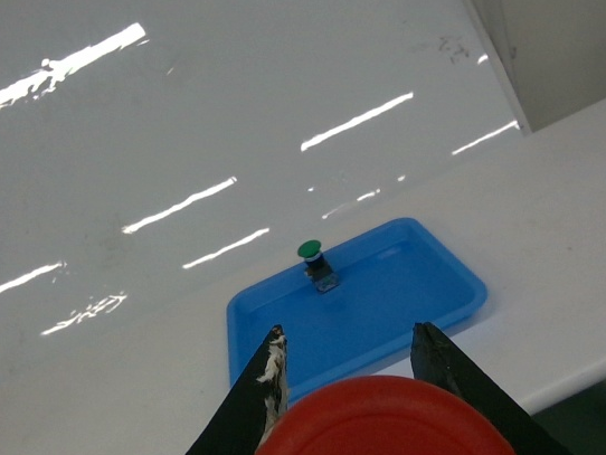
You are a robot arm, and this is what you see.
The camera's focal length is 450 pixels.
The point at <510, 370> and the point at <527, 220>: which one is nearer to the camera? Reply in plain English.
The point at <510, 370> is closer to the camera.
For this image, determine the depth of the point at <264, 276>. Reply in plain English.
Roughly 804mm.
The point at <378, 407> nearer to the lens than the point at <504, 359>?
yep
